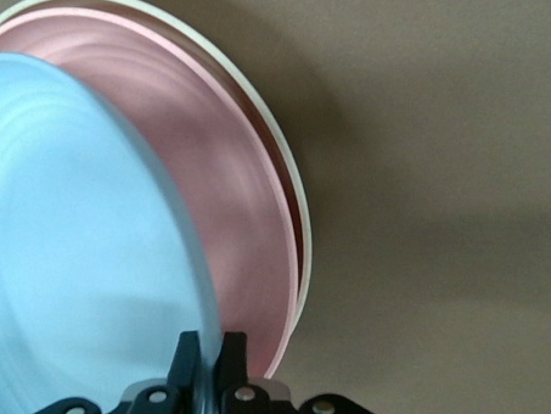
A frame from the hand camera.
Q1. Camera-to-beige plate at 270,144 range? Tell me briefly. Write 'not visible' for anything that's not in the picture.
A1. Roughly 175 mm from the viewpoint.

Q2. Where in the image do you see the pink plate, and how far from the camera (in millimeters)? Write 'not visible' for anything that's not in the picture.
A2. 215,211, 187 mm

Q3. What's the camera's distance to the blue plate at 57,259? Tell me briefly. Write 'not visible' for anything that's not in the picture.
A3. 207 mm or so.

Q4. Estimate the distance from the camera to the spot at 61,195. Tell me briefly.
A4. Looks like 195 mm.

